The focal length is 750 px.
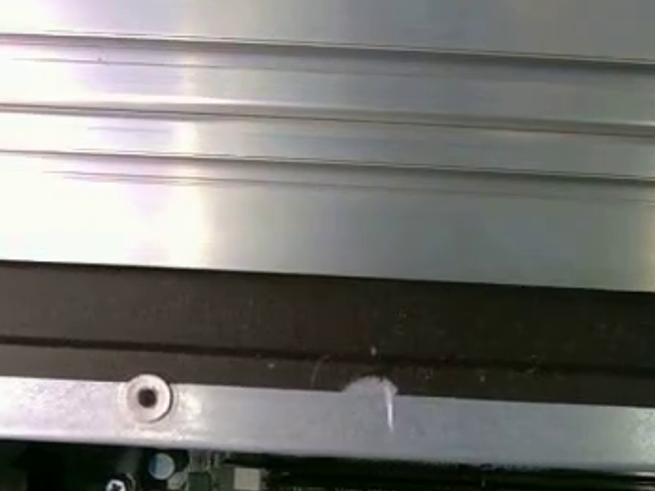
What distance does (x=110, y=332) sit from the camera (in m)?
0.077

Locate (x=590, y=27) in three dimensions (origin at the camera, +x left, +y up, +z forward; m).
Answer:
(-0.087, 0.072, 0.252)

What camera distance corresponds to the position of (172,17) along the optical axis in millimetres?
261

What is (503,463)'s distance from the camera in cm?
7.4

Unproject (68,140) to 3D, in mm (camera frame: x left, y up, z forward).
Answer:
(87, 35, 259)

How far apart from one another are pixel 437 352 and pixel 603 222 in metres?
0.189

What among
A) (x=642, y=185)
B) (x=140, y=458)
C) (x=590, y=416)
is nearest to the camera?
(x=590, y=416)

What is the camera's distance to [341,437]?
7.5cm

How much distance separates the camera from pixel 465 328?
0.249 feet

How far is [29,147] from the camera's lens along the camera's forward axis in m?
0.260

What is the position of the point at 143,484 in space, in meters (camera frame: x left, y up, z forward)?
(0.055, -0.072, 0.221)

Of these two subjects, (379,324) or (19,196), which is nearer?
(379,324)

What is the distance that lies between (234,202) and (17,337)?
17.8cm

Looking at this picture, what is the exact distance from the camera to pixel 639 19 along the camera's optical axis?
251mm

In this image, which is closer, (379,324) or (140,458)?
(379,324)

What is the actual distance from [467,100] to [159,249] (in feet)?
0.374

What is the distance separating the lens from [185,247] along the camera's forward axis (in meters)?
0.254

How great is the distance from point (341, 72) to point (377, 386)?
194 mm

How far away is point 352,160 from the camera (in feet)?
0.829

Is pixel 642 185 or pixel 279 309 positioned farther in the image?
pixel 642 185

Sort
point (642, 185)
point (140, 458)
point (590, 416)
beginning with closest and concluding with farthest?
point (590, 416), point (140, 458), point (642, 185)

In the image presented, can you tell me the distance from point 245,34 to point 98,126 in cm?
5.8

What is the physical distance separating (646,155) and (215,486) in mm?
175
